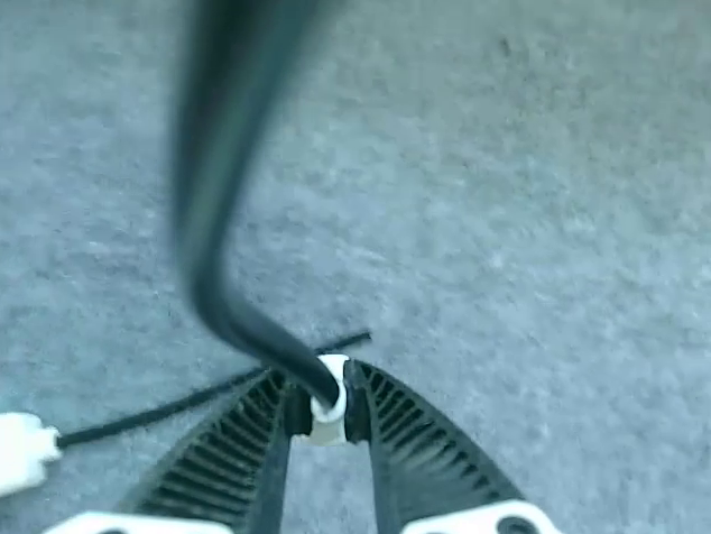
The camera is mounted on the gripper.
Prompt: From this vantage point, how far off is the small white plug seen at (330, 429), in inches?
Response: Around 4.7 in.

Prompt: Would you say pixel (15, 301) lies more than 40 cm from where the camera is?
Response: no

